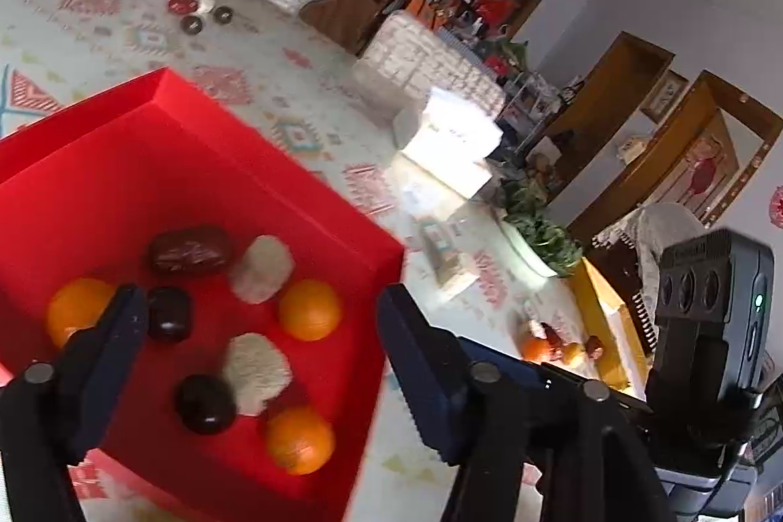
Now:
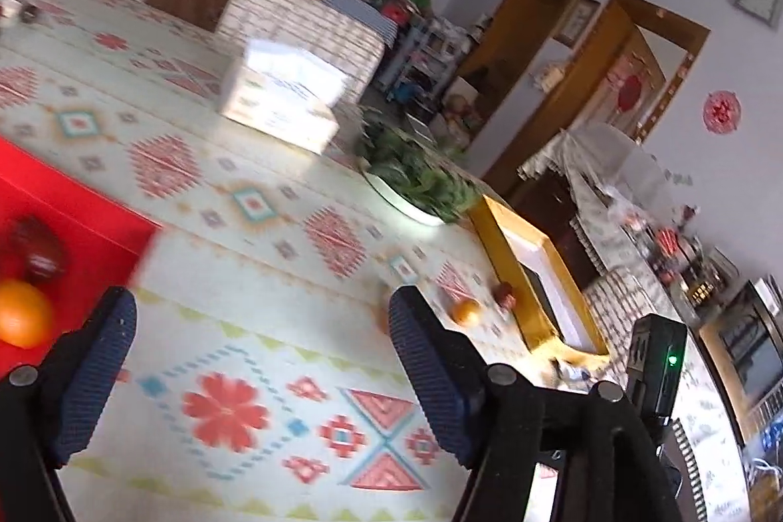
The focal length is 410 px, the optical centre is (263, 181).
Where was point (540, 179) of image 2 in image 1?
[610, 250]
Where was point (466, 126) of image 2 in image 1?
[546, 186]
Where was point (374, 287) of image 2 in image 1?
[514, 322]
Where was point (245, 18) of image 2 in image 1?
[387, 54]
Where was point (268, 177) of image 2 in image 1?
[440, 214]
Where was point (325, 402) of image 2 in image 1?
hidden
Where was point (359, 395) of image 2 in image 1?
hidden
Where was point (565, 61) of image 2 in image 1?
[649, 135]
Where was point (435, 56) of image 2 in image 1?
[526, 112]
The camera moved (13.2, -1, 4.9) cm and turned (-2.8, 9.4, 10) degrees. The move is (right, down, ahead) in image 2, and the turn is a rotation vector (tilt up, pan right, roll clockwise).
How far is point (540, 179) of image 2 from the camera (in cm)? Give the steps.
Match in image 1: (610, 250)
Lens distortion: too large to triangulate
Estimated depth ≈ 170.7 cm
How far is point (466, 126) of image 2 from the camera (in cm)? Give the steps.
Match in image 1: (546, 186)
Lens distortion: too large to triangulate
Estimated depth ≈ 330.2 cm
